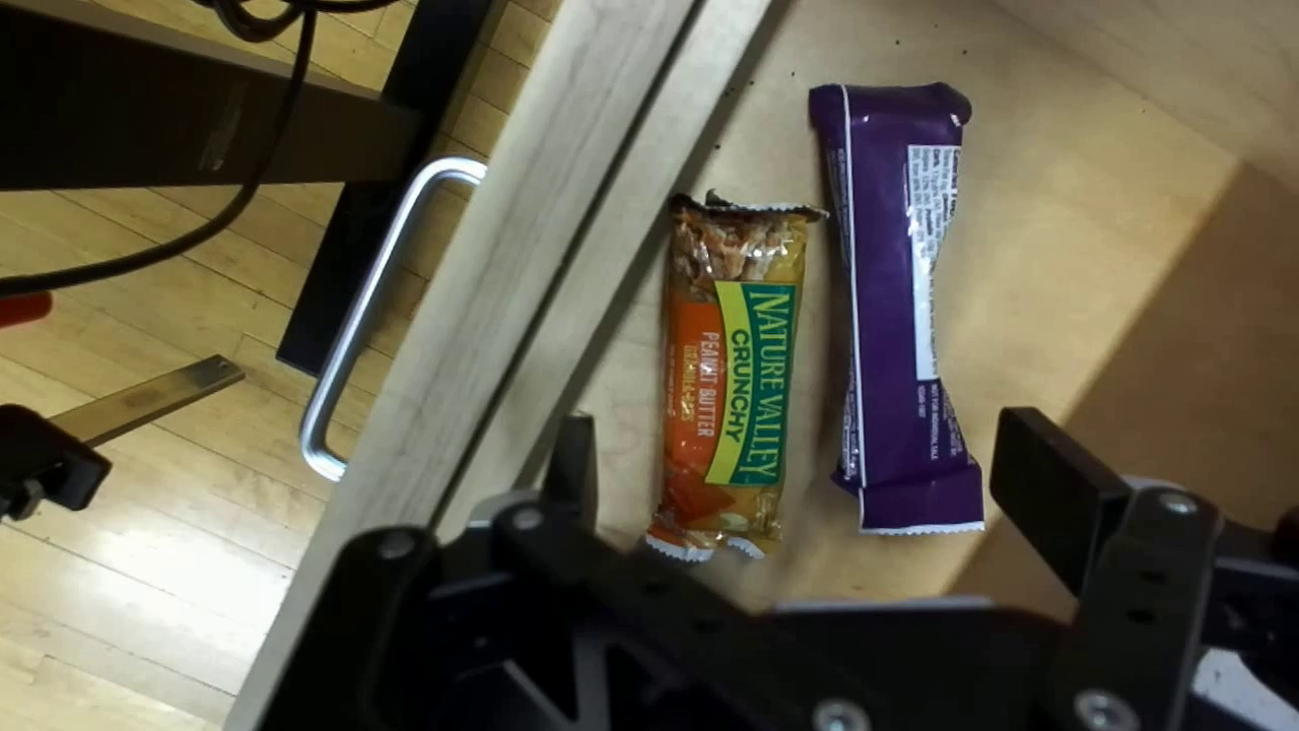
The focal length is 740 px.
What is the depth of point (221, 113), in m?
0.45
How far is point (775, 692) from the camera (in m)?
0.07
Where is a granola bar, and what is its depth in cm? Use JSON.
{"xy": [731, 375], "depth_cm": 23.3}
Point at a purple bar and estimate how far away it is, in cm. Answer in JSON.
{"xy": [902, 305], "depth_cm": 22.2}
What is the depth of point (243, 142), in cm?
48.8
